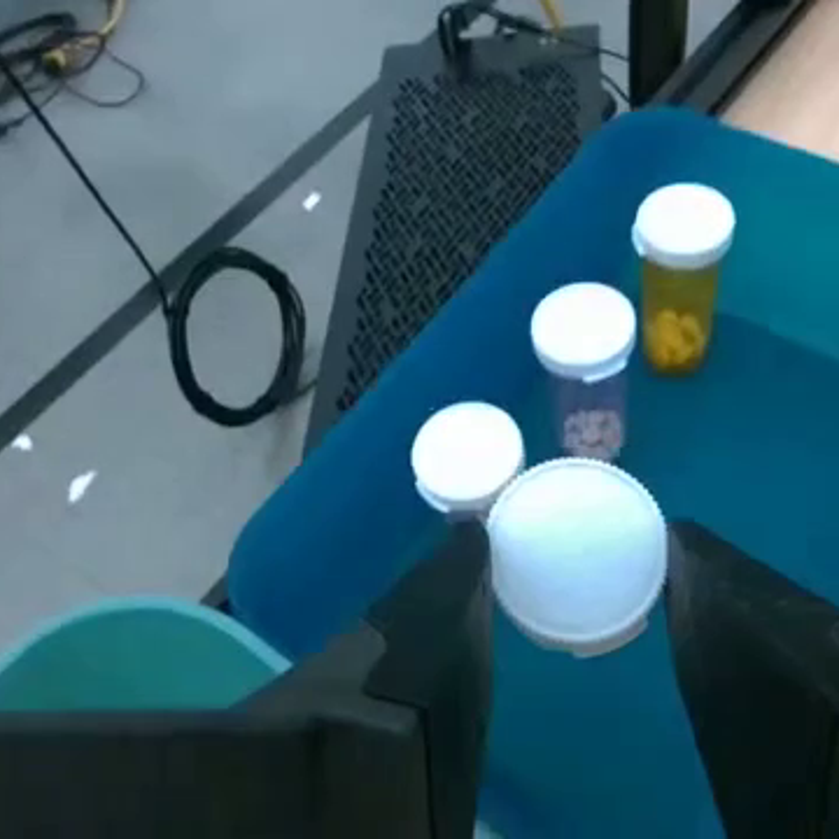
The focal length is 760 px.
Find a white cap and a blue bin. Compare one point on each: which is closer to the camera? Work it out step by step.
White cap: at (579, 534), depth ≈ 10.4 cm
Blue bin: at (805, 446), depth ≈ 23.4 cm
Depths: 10.4 < 23.4
Closer to the camera: white cap
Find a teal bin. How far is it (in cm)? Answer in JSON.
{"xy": [143, 653], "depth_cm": 15.8}
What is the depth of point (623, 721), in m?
0.201
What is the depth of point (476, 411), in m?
0.180
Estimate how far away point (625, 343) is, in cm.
18.7
